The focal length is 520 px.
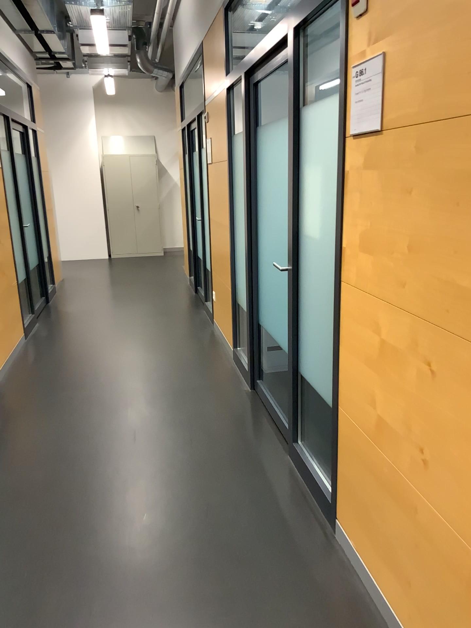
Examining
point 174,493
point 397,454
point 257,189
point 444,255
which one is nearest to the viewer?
point 444,255

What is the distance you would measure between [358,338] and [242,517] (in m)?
1.03

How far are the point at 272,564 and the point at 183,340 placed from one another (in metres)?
2.91

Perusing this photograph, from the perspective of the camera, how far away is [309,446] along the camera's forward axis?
9.42 ft

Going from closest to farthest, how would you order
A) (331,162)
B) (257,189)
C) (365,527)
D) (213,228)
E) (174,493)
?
(365,527) < (331,162) < (174,493) < (257,189) < (213,228)

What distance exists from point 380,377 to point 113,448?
5.85 feet

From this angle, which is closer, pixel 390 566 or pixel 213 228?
pixel 390 566

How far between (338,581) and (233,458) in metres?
0.97

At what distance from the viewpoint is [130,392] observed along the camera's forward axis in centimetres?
366

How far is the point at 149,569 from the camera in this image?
6.59 feet

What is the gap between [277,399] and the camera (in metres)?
3.49

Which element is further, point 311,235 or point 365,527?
point 311,235

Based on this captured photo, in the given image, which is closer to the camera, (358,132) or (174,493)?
(358,132)

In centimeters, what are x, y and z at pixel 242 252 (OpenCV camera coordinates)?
(6, -36, 346)

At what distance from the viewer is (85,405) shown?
11.4ft

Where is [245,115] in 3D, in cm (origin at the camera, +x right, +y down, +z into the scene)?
(7, -118, 319)

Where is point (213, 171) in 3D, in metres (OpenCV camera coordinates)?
(-0.19, -1.21, 4.64)

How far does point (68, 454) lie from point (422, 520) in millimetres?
2024

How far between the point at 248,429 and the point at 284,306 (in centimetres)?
79

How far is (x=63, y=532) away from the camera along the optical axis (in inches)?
87.9

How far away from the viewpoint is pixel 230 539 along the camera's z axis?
2160mm

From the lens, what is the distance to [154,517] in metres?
2.31

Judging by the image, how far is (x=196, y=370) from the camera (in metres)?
4.06
